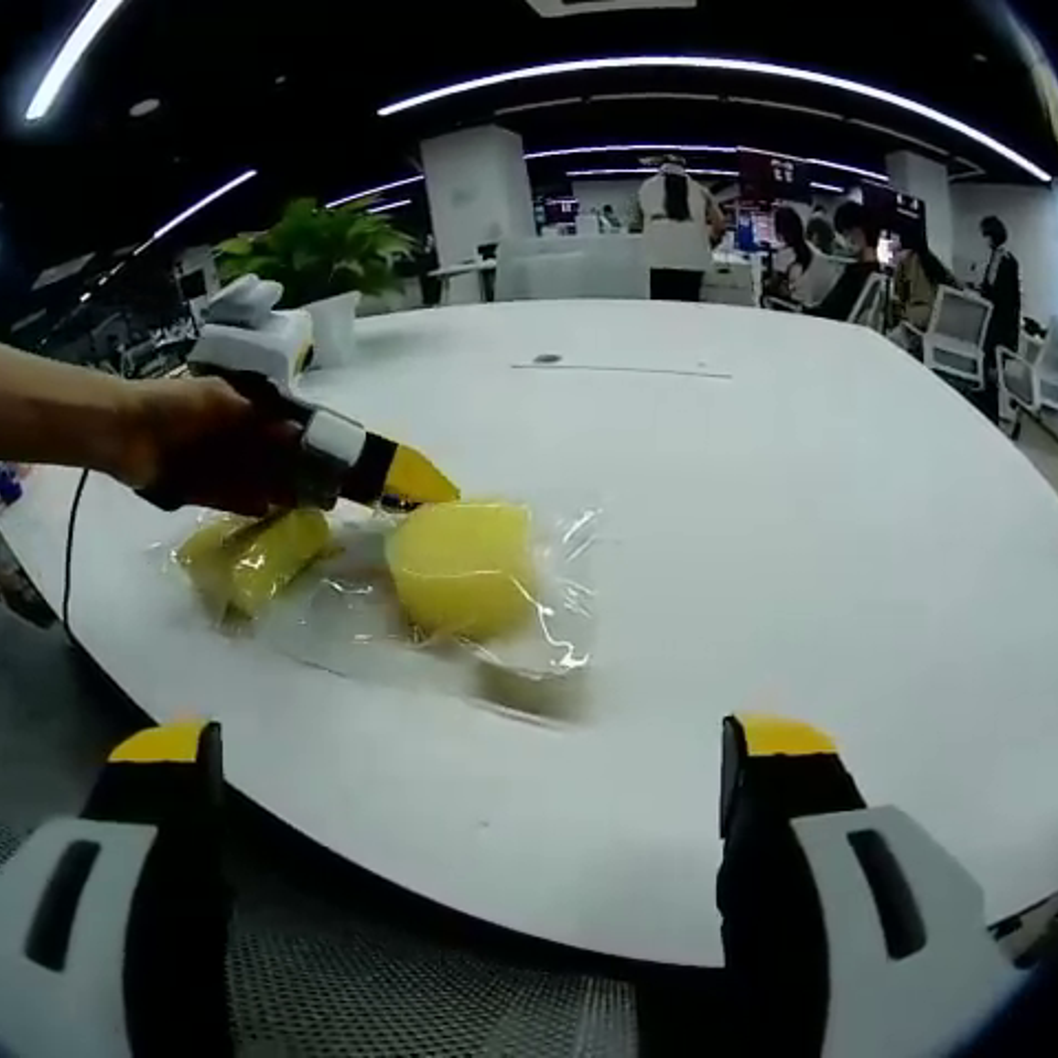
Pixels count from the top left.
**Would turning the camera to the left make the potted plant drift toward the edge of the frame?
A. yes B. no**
B

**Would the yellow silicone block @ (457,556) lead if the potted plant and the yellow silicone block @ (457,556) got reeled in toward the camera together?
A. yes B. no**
A

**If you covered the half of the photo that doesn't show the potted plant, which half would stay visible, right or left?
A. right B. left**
B

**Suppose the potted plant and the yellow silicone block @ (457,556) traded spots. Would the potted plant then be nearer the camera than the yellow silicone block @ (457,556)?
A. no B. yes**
B

